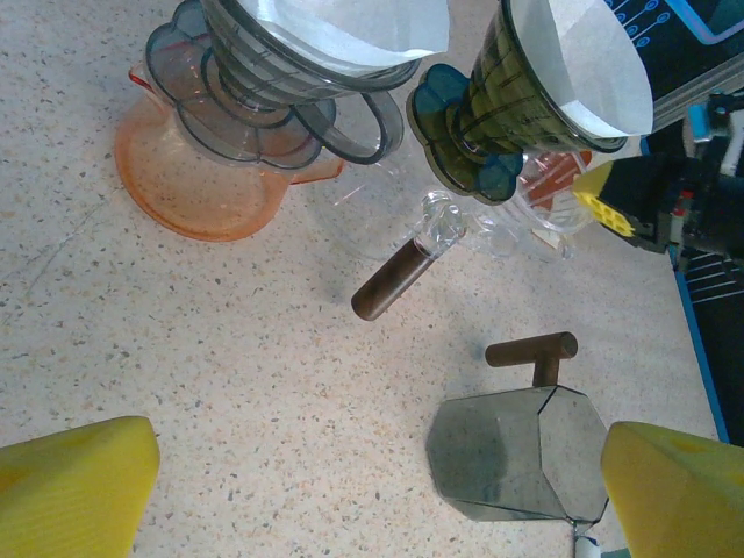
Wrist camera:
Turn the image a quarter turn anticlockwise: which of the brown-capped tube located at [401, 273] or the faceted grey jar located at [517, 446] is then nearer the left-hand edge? The brown-capped tube
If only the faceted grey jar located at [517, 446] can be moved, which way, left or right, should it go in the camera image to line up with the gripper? Left
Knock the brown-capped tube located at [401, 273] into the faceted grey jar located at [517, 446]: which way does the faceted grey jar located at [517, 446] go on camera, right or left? Right
